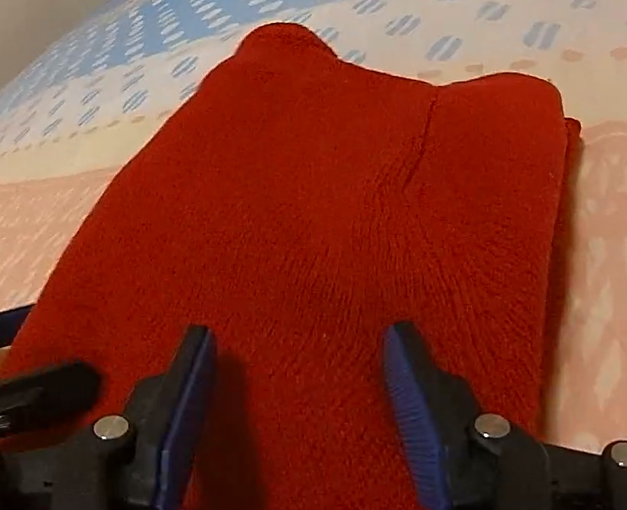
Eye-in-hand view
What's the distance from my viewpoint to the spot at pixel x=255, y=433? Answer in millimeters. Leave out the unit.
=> 122
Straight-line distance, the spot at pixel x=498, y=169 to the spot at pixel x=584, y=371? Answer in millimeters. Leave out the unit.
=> 76
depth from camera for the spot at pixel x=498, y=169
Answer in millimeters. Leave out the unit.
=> 156
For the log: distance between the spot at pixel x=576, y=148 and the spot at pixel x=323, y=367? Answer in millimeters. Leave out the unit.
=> 155
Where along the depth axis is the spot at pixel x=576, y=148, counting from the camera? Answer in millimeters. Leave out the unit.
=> 189
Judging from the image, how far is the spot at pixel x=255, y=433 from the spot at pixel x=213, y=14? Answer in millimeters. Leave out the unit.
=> 573
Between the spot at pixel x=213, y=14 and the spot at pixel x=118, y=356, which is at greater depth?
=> spot at pixel x=213, y=14
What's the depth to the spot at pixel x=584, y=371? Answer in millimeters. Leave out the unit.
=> 126
